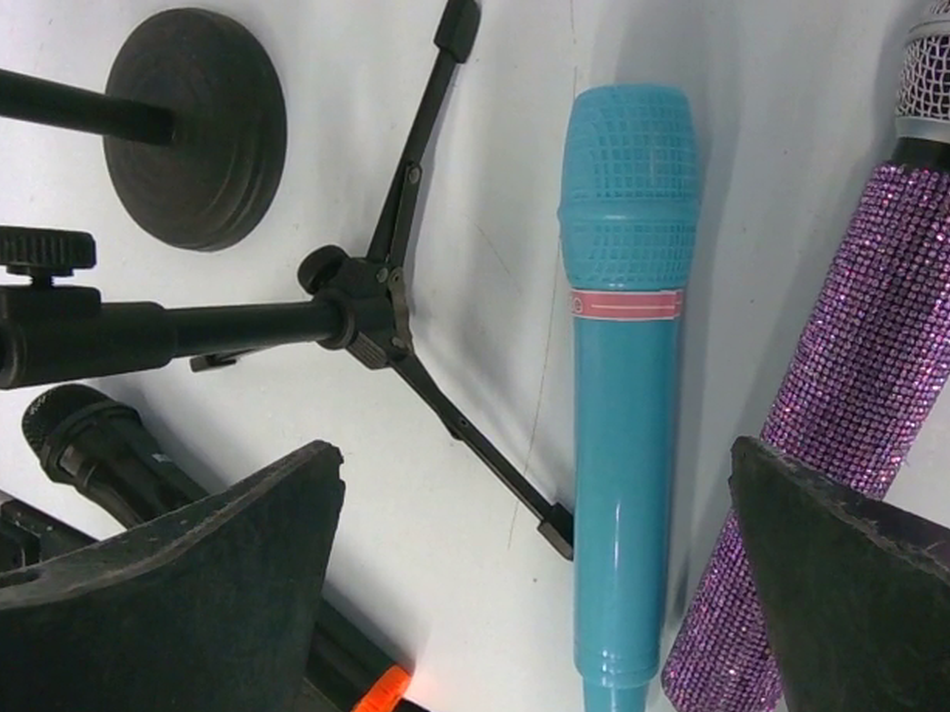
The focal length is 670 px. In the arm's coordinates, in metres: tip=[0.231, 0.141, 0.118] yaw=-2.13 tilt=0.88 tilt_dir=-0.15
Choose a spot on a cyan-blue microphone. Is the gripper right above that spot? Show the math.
Cyan-blue microphone: pixel (629, 208)
Where the gripper would land: (635, 407)
Offset right in the picture ≈ 0.001 m
Offset up in the picture ≈ 0.061 m
Picture right, in the arm's axes = (cos(yaw), sin(yaw)) = (cos(-2.13), sin(-2.13)) = (-0.531, -0.848)
Picture up, in the arm's axes = (-sin(yaw), cos(yaw)) = (0.848, -0.531)
Move = offset right × picture right + offset up × picture up = 0.001 × (-0.531, -0.848) + 0.061 × (0.848, -0.531) = (0.051, -0.033) m
New position = tip + move = (0.231, 0.141) + (0.051, -0.033) = (0.282, 0.108) m
Distance to move = √(0.051² + (-0.033)²) = 0.061 m
Lined up (within 0.02 m)? 0.061 ≥ 0.02, so no
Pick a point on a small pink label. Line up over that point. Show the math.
Small pink label: pixel (602, 306)
Where the gripper would land: (635, 407)
Offset right in the picture ≈ -0.010 m
Offset up in the picture ≈ 0.033 m
Picture right, in the arm's axes = (cos(yaw), sin(yaw)) = (cos(-2.13), sin(-2.13)) = (-0.531, -0.848)
Picture up, in the arm's axes = (-sin(yaw), cos(yaw)) = (0.848, -0.531)
Move = offset right × picture right + offset up × picture up = -0.010 × (-0.531, -0.848) + 0.033 × (0.848, -0.531) = (0.033, -0.009) m
New position = tip + move = (0.231, 0.141) + (0.033, -0.009) = (0.264, 0.132) m
Distance to move = √(0.033² + (-0.009)²) = 0.034 m
Lined up to begin with (within 0.02 m)? 0.034 ≥ 0.02, so no
